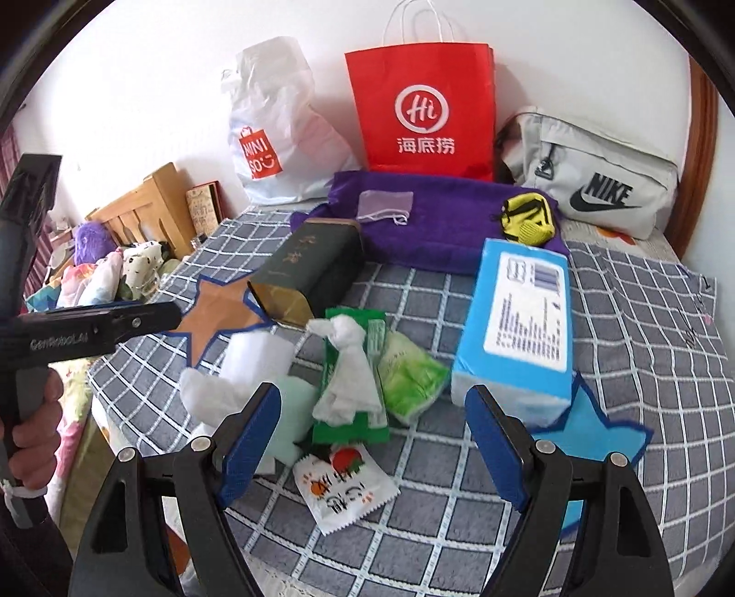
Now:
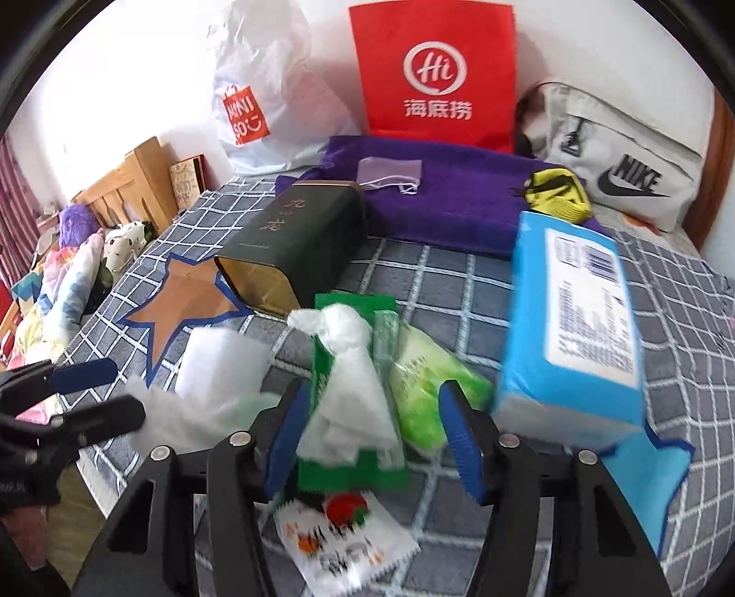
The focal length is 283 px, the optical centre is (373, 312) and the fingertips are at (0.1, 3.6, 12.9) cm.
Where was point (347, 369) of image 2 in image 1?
[348, 359]
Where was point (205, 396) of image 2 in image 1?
[250, 377]
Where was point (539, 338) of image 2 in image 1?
[482, 336]
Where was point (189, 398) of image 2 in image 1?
[238, 379]
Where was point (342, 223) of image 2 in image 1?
[346, 255]
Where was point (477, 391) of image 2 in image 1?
[440, 376]
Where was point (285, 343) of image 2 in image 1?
[303, 346]
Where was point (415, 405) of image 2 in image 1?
[396, 385]
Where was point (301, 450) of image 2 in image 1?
[316, 414]
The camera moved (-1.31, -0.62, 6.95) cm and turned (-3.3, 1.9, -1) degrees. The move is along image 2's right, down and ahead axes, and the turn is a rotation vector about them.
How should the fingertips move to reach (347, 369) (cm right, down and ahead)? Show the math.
Match in image 1: (348, 359)
Lens distortion: small
Without the rotation = (348, 359) rotated by (3.3, -1.9, 1) degrees = (338, 342)
Disparity in y = 342 - 369 = -27 px
Pixels from centre = 342 - 312 = 30 px
Depth = (focal length * move down - pixels from centre * move ahead) / disparity = (283 * (-0.62) - 30 * 6.95) / (-27) = (-175.46 - 208.5) / (-27) = -383.96 / (-27) = 14.2 cm
Right of the camera = (x - centre x) * depth / focal length = (347 - 373) * 14.2 / 283 = -1.3 cm
Down from the camera = (y - centre y) * depth / focal length = (369 - 312) * 14.2 / 283 = 2.9 cm
Offset = (right, down, depth) - fingertips = (-1.3, 2.9, 14.2) - (0.1, 3.6, 12.9) = (-1.4, -0.7, 1.3) cm
Would the fingertips close on that exact spot? maybe
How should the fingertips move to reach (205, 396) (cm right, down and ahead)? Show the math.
Match in image 1: (250, 377)
Lens distortion: too large to triangulate
Estimated depth: about 11.9 cm
Right of the camera: about -8.4 cm
Down from the camera: about 4.2 cm
Offset = (right, down, depth) - fingertips = (-8.4, 4.2, 11.9) - (0.1, 3.6, 12.9) = (-8.5, 0.6, -1.0) cm
Would the fingertips close on that exact spot? no
